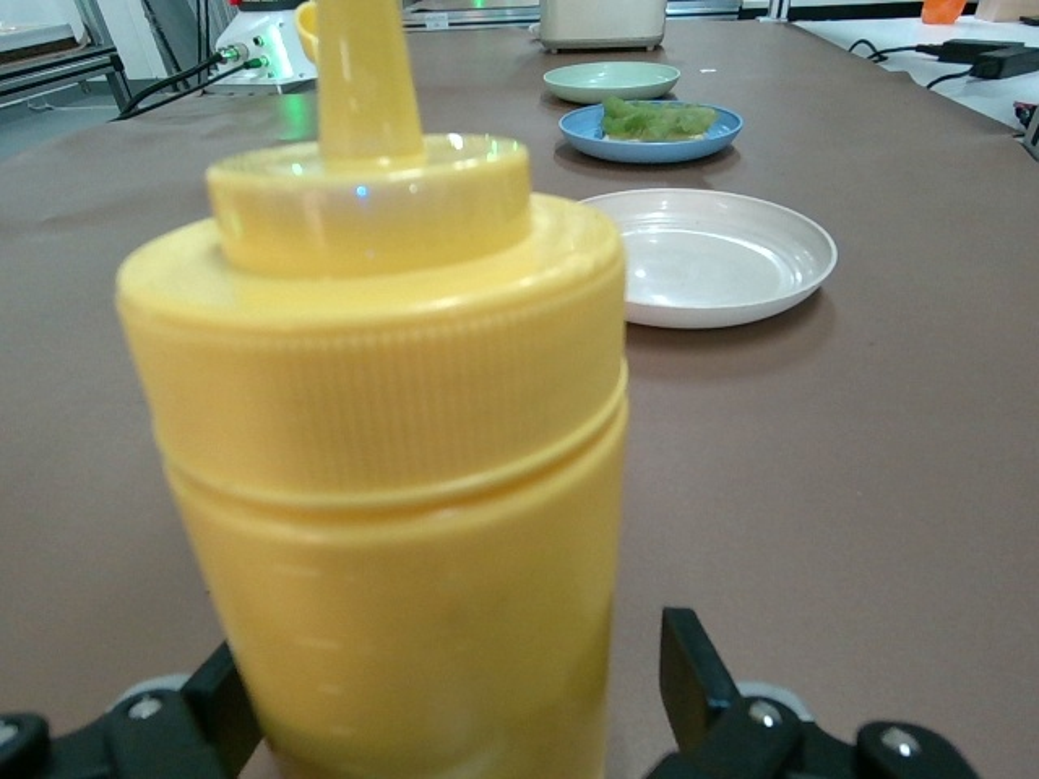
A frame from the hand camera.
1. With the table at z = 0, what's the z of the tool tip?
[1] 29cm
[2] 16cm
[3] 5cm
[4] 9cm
[3] 5cm
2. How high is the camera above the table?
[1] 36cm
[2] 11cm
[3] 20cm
[3] 20cm
